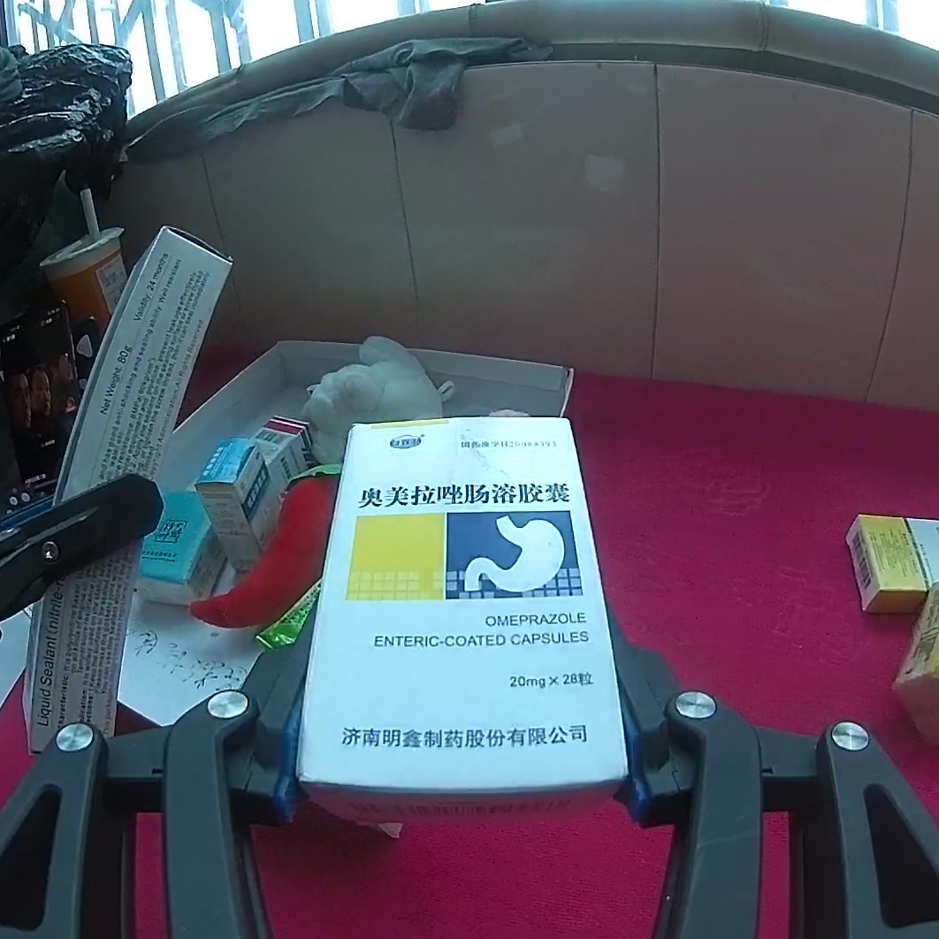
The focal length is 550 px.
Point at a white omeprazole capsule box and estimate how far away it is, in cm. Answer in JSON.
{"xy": [460, 679], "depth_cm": 8.2}
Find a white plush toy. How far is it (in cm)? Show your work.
Position in the image: (381, 388)
Edge pixels: (308, 421), (422, 369)
Size in pixels = sqrt((422 - 308)^2 + (421 - 369)^2) = 125 px
Actual size: about 8.7 cm
Depth = focal length * actual size / size in pixels = 550 * 8.7 / 125 = 38.3 cm
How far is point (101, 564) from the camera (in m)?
0.134
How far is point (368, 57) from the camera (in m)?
0.338
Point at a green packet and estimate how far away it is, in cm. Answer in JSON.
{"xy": [273, 631], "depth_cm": 22.7}
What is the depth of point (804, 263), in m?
0.329
